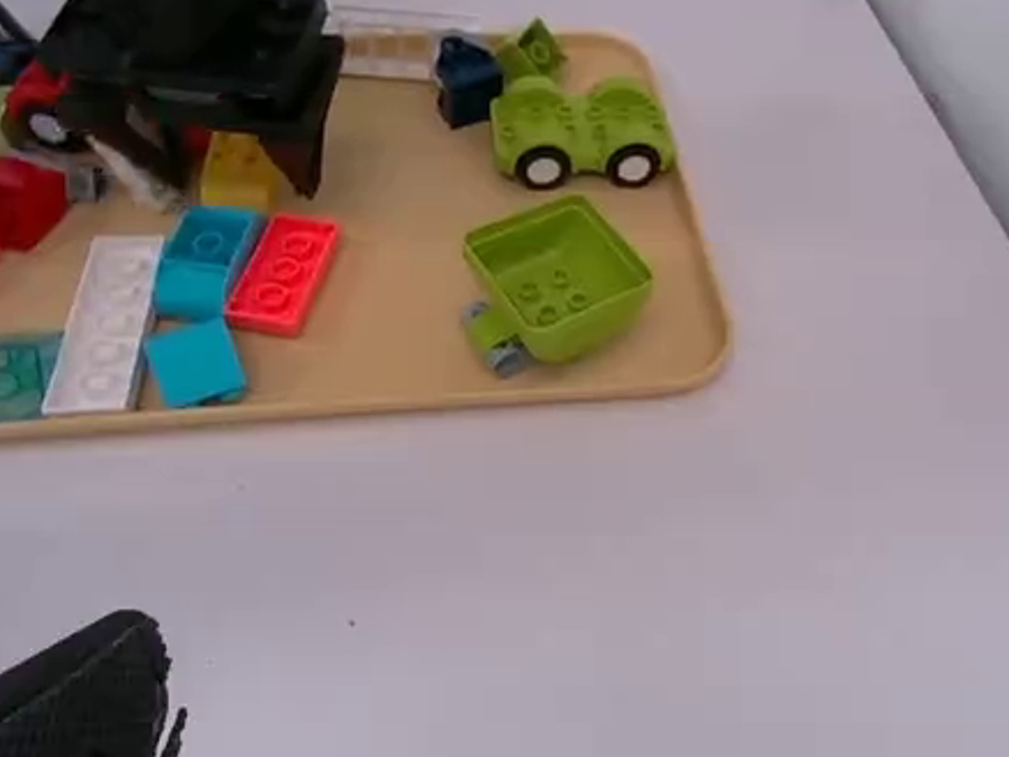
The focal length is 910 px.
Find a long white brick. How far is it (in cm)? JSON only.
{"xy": [105, 324], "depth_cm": 38.7}
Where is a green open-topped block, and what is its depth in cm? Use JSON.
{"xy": [559, 278], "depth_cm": 41.3}
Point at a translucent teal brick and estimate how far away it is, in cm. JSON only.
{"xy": [8, 377], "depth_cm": 36.7}
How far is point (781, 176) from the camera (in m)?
0.513
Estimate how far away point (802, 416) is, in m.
0.408
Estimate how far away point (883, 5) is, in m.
0.667
